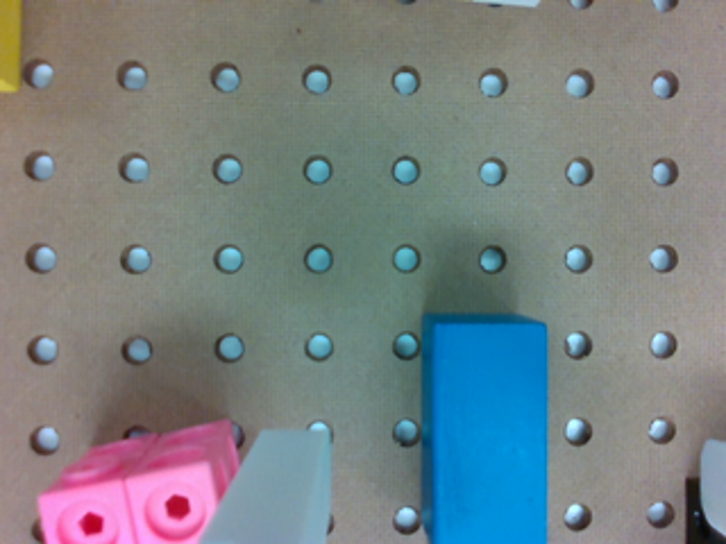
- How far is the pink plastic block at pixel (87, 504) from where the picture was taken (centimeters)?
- 15.4 cm, roughly.
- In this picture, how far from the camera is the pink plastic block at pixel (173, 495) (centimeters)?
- The camera is 15.9 cm from the pink plastic block at pixel (173, 495).
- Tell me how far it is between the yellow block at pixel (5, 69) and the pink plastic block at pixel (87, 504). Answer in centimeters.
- My estimate is 11.0 cm.
